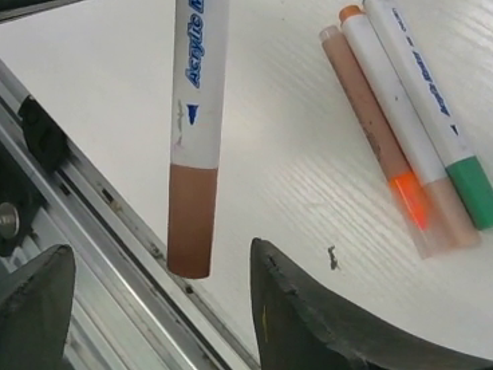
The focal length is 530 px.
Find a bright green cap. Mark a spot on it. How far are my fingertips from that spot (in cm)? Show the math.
Where the fingertips would meet: at (160, 254), depth ≈ 14.9 cm
Bright green cap: at (466, 174), depth ≈ 21.9 cm
Ahead = object depth - fingertip depth = 21.9 - 14.9 = 7.0 cm
Right of the fingertips ≈ 12.5 cm
Down from the fingertips ≈ -2.4 cm
Total distance = √(ahead² + right² + down²) = √(7.0² + 12.5² + (-2.4)²) = 14.5 cm
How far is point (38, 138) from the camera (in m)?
0.413
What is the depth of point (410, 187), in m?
0.233
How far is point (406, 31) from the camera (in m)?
0.237
